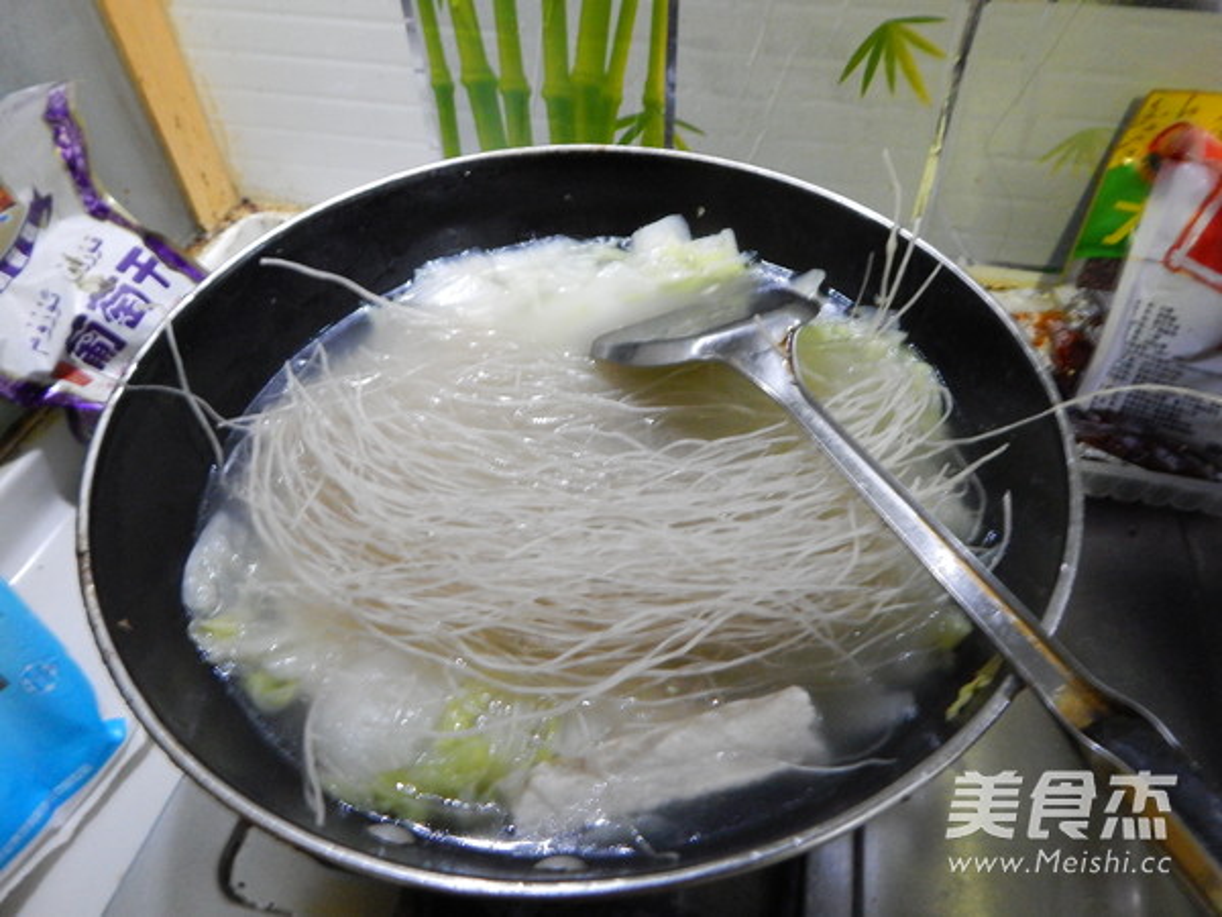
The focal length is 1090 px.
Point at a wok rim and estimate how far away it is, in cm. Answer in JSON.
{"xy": [557, 879], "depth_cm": 30.1}
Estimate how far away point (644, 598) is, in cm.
38.6
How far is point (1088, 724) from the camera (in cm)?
28.7
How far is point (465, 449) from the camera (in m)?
0.436
